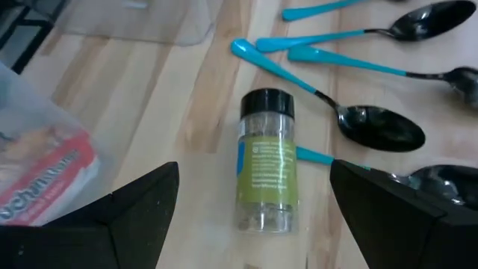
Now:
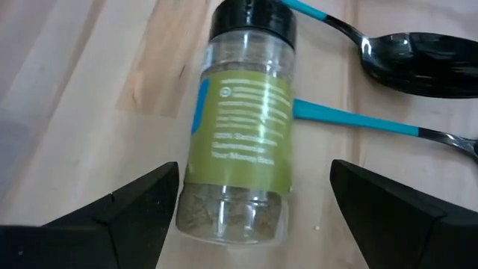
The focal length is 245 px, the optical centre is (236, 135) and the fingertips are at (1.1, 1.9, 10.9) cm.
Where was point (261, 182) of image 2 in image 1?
[281, 199]
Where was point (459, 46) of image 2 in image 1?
[395, 118]
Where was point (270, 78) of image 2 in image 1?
[281, 139]
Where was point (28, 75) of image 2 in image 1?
[109, 118]
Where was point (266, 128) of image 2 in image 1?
[281, 168]
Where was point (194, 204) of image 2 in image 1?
[245, 214]
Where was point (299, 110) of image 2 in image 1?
[299, 153]
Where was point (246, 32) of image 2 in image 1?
[265, 113]
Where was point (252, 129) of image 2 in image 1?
[273, 170]
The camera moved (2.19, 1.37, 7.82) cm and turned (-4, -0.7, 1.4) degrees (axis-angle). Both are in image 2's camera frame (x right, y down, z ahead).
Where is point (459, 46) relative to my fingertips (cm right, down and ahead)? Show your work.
In image 1: (395, 118)
Lens distortion: small
Without the rotation = (395, 118) rotated by (4, 0.7, -1.4) degrees = (400, 96)
Disparity in x = 400 - 459 = -59 px
Pixels from centre = 400 - 236 = 164 px
Depth = (focal length · move right - pixels from centre · move ahead) / disparity = (245 · 2.19 - 164 · 7.82) / (-59) = (536.55 - 1282.48) / (-59) = -745.93 / (-59) = 12.6 cm
Right of the camera = (x - centre x) · depth / focal length = (459 - 236) · 12.6 / 245 = 11.5 cm
Down from the camera = (y - centre y) · depth / focal length = (46 - 135) · 12.6 / 245 = -4.6 cm
From the fingertips = (right, down, depth) - fingertips = (11.5, -4.6, 12.6) - (1.1, 1.9, 10.9) = (10.4, -6.5, 1.7) cm
Between the fingers? no
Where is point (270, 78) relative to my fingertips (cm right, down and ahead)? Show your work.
In image 1: (281, 139)
Lens distortion: small
Without the rotation = (281, 139) rotated by (4, 0.7, -1.4) degrees = (284, 121)
Disparity in y = 121 - 78 = 43 px
Pixels from centre = 121 - 135 = -14 px
Depth = (focal length · move down - pixels from centre · move ahead) / disparity = (245 · 1.37 - (-14) · 7.82) / 43 = (335.65 - (-109.48)) / 43 = 445.13 / 43 = 10.4 cm
Right of the camera = (x - centre x) · depth / focal length = (270 - 236) · 10.4 / 245 = 1.4 cm
Down from the camera = (y - centre y) · depth / focal length = (78 - 135) · 10.4 / 245 = -2.4 cm
From the fingertips = (right, down, depth) - fingertips = (1.4, -2.4, 10.4) - (1.1, 1.9, 10.9) = (0.3, -4.3, -0.5) cm
Between the fingers? no
